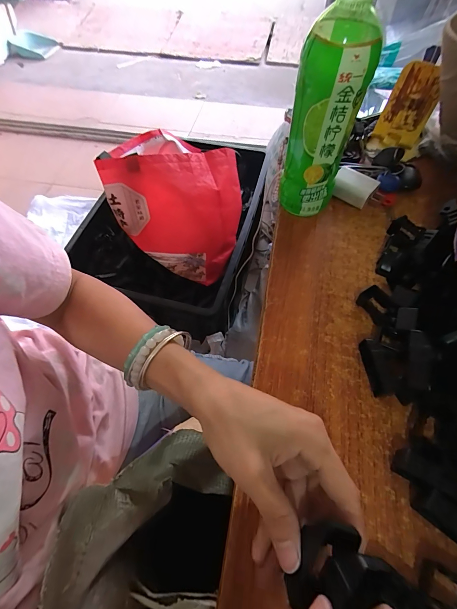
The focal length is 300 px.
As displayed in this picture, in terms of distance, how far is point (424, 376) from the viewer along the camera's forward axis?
240 millimetres

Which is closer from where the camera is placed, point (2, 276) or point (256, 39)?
point (2, 276)

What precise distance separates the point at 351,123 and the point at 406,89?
0.621 feet

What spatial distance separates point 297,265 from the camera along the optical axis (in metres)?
0.337

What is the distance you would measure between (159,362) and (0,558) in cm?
15.9

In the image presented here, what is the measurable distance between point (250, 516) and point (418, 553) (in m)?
0.119

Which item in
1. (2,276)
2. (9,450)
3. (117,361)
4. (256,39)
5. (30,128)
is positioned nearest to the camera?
(9,450)

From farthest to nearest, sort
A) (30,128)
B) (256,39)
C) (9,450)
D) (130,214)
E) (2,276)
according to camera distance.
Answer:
(256,39), (30,128), (130,214), (2,276), (9,450)

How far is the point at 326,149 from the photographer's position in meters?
0.297

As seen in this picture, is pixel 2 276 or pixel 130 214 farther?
pixel 130 214

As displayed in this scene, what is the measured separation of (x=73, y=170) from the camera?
5.062ft

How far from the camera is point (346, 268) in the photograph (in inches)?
13.12

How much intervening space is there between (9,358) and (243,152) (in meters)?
0.879

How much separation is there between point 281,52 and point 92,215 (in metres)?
1.934

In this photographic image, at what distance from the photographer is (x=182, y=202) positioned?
59.8cm

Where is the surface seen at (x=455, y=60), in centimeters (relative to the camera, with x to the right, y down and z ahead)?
(22.9, -24.7, 30.4)

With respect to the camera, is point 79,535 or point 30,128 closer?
point 79,535

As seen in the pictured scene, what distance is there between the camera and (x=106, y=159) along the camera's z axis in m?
0.531

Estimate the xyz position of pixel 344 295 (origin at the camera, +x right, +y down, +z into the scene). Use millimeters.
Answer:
(123, -9, 318)

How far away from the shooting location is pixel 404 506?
0.224m

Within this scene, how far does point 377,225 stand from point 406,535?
1.001 feet

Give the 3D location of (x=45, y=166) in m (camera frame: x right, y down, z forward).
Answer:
(-0.950, -0.715, 1.555)

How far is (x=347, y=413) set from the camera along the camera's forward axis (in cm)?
25.9
